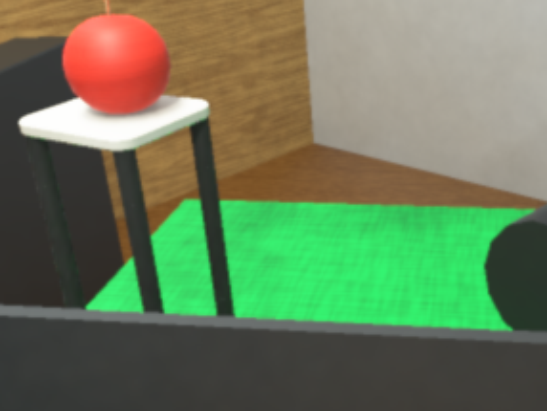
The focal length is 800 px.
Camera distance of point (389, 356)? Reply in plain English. Point (389, 356) sits about 0.332 meters away.
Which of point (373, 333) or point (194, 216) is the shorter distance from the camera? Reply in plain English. Point (373, 333), I think.
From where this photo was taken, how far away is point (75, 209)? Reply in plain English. Roughly 1.925 meters.
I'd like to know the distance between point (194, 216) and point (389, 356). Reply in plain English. ~0.706 meters
